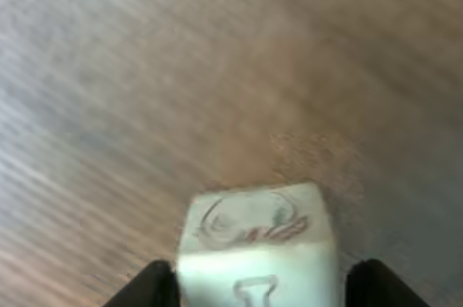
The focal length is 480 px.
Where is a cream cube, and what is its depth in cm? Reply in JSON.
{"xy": [258, 254], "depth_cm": 8.6}
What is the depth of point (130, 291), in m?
0.078
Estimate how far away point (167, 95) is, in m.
0.113
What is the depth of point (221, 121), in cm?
11.5
